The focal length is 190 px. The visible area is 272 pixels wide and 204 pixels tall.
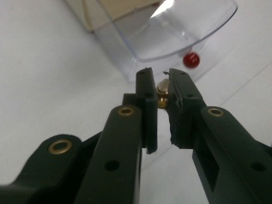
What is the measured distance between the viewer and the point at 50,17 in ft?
0.781

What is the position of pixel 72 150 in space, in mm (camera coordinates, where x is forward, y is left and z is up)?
(64, 21, -16)

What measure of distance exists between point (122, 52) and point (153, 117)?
0.149 metres

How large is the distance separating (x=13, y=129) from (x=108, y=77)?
0.335ft

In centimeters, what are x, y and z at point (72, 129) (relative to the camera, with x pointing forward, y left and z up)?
(18.0, 6.0, -2.6)

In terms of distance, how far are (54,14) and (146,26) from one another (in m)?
0.117

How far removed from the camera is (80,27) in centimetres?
23.4

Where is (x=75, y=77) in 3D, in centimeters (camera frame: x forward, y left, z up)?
(20.4, 6.4, 2.6)

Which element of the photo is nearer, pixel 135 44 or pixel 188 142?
pixel 188 142

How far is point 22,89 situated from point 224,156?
0.200 metres

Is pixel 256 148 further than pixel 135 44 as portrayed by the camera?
No

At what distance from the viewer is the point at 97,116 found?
187mm

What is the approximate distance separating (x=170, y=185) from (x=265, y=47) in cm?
21.9

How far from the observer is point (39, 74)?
0.203m

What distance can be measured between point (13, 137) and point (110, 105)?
3.61 inches

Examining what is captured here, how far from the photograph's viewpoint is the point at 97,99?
0.637ft

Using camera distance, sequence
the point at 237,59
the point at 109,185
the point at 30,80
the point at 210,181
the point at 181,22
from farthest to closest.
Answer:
the point at 181,22, the point at 237,59, the point at 30,80, the point at 210,181, the point at 109,185

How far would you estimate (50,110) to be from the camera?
0.614 feet

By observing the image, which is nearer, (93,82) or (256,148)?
(256,148)

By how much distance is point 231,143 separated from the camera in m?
0.061

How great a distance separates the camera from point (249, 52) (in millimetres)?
233

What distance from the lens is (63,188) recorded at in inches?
2.11

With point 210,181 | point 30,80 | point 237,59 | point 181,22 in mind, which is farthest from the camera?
point 181,22
